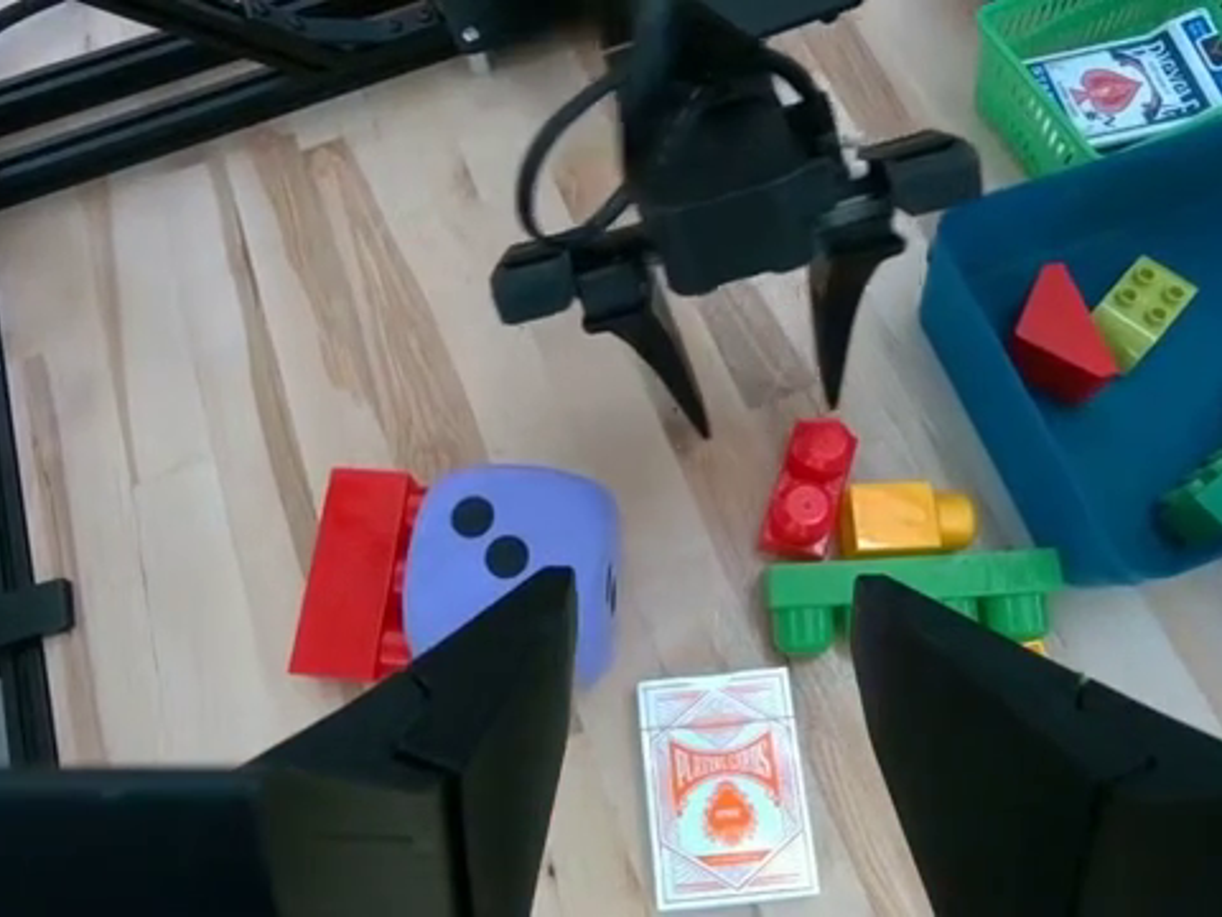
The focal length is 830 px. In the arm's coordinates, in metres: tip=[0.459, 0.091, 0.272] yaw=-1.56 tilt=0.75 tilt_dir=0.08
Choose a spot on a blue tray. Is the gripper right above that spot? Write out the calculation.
Blue tray: pixel (1146, 406)
Going straight down, the gripper lands at: (699, 736)
Gap right in the image ≈ 0.230 m
Gap up in the image ≈ 0.160 m
Image right, in the arm's axes = (cos(yaw), sin(yaw)) = (cos(-1.56), sin(-1.56)) = (0.011, -1.000)
Image up, in the arm's axes = (-sin(yaw), cos(yaw)) = (1.000, 0.011)
Move = gap right × image right + gap up × image up = 0.230 × (0.011, -1.000) + 0.160 × (1.000, 0.011) = (0.163, -0.228) m
Goal = tip + move = (0.459, 0.091) + (0.163, -0.228) = (0.622, -0.137) m
Length of the move = √(0.163² + (-0.228)²) = 0.280 m
Lined up (within 0.02 m)? 0.280 ≥ 0.02, so no
